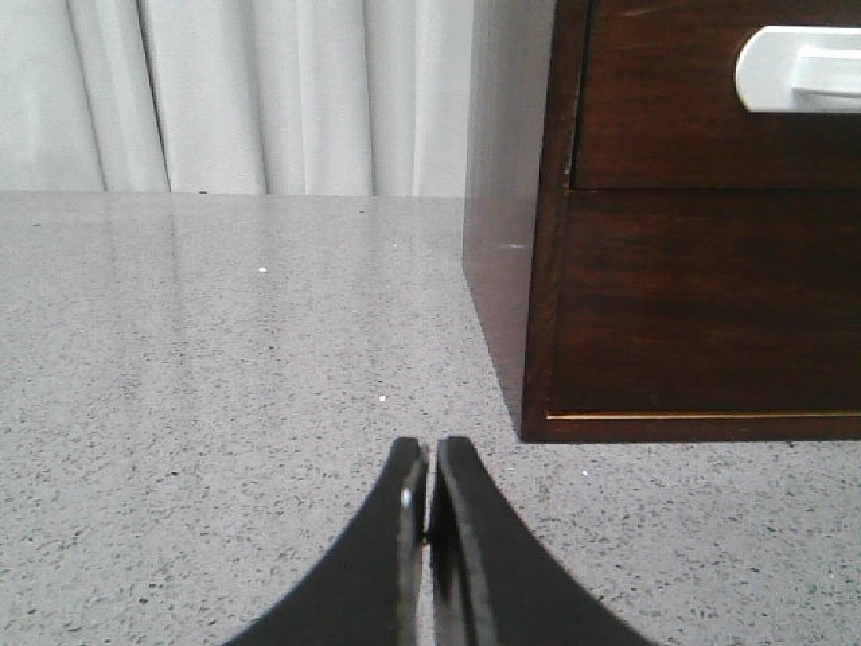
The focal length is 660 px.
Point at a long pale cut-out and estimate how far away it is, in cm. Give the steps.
Position in the image: (801, 69)
Endpoints: (797, 27), (797, 113)
Size in pixels = 113 − 27 = 86 px
True size ≈ 3.1 cm
Distance from the camera = focal length × true size / size in pixels = 660 × 3.1 / 86 = 23.8 cm
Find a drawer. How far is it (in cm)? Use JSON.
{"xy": [700, 121], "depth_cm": 25.6}
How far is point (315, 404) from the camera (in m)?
0.334
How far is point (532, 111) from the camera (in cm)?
27.7
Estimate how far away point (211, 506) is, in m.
0.261
